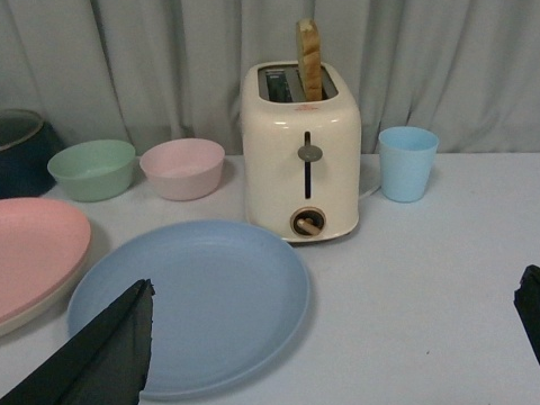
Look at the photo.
Own-frame vertical fingertip shift toward the blue plate at x=231, y=284	down
